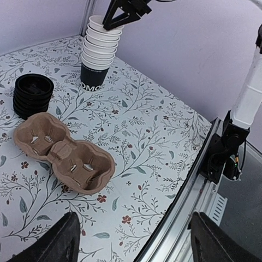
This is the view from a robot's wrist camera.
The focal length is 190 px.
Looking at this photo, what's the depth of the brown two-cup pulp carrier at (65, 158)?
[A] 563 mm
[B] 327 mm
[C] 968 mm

[B]

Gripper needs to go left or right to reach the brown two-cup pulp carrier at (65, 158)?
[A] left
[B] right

[A]

